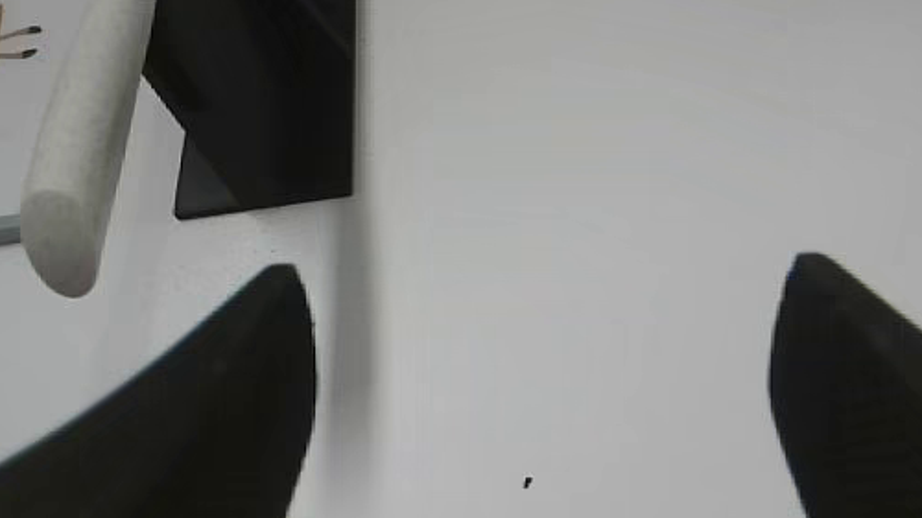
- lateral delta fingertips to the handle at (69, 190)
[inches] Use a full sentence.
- The horizontal offset in the image from the tool tip to the handle is 4.8 inches to the left.
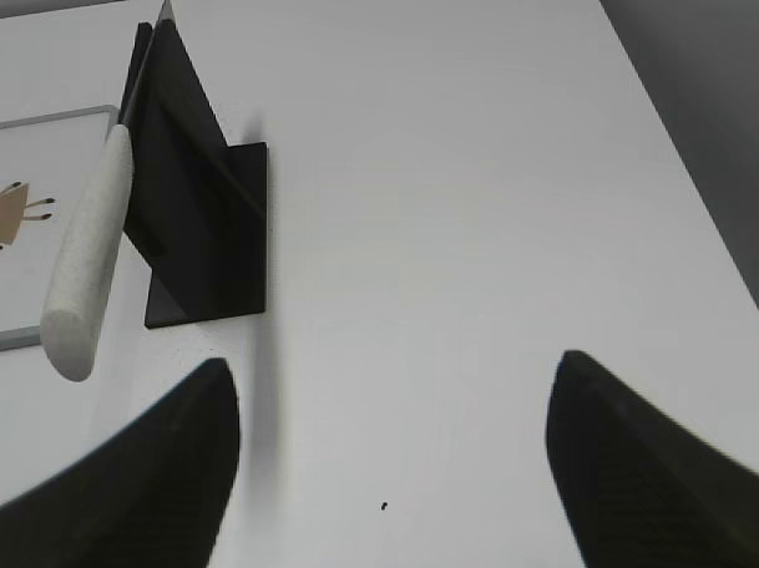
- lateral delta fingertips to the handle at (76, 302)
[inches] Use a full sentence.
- The horizontal offset in the image from the tool tip to the handle is 4.8 inches to the left.
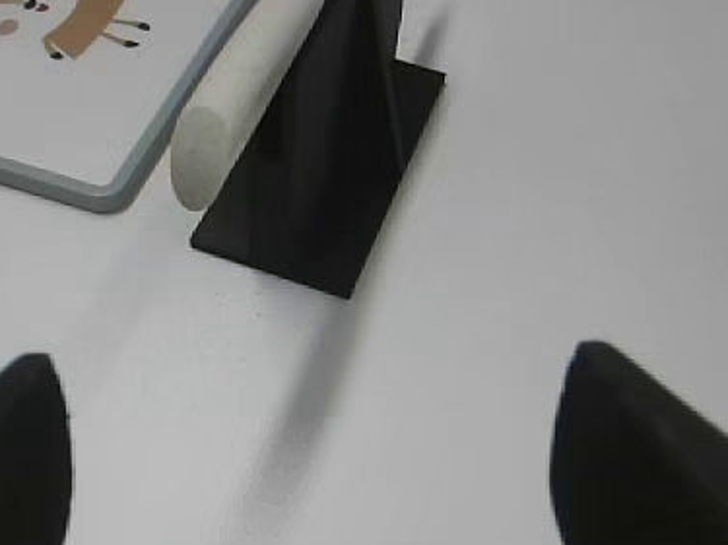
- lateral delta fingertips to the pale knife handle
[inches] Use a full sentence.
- The horizontal offset in the image from the tool tip to the pale knife handle is 1.0 inches to the left.
